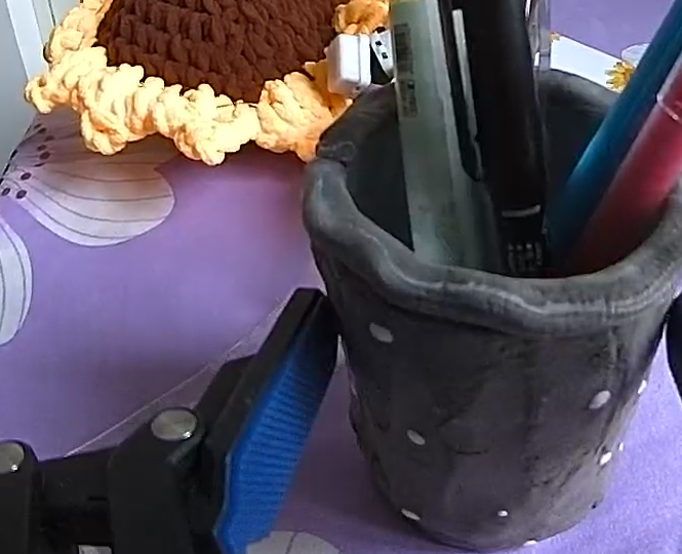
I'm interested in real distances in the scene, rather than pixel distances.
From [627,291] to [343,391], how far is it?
0.396ft

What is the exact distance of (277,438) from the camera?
0.098 m

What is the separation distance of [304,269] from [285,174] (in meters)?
0.061

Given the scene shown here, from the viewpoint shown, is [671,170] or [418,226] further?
[418,226]

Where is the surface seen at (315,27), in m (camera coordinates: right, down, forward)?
(-0.015, -0.113, 0.276)

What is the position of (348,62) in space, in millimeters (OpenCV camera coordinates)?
(1, -87, 249)

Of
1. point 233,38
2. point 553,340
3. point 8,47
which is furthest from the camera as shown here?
point 8,47

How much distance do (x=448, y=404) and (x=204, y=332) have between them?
0.132 metres

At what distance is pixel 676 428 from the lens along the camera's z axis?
6.40 inches

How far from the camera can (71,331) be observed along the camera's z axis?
0.222 metres

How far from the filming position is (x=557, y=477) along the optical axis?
118mm

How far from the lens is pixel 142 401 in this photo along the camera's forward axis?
19.8 centimetres

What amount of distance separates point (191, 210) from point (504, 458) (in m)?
0.191

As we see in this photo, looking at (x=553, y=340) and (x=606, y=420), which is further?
(x=606, y=420)

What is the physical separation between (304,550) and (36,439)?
0.096 metres

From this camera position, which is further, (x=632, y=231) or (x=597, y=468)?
(x=597, y=468)

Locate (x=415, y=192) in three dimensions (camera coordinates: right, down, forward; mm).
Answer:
(14, -16, 115)

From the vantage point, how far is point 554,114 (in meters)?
0.120

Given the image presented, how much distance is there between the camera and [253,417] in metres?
0.091

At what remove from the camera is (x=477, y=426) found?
0.103 metres

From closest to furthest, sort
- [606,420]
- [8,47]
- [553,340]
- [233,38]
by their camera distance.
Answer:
[553,340], [606,420], [233,38], [8,47]

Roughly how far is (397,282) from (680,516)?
11.7 cm

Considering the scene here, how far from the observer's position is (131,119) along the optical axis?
0.247 metres
